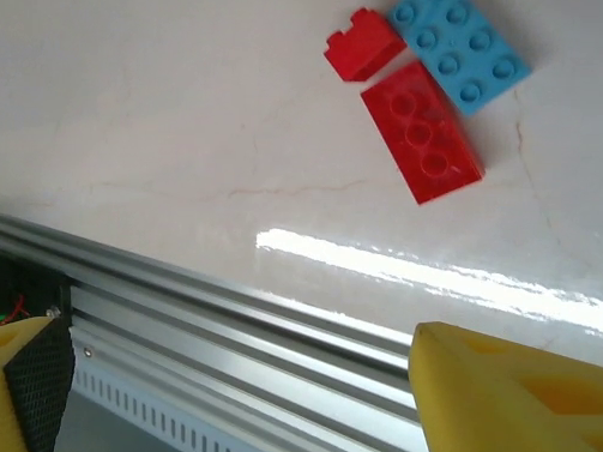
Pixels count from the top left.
- Would the centre of the photo get closer to the blue lego seen at (468,58) if the blue lego seen at (468,58) were nudged slightly leftward?
- Yes
- From the middle of the image, which direction, left or right, should a sideways sweep go so that it meets the blue lego seen at (468,58) on its way to the border?
- Right
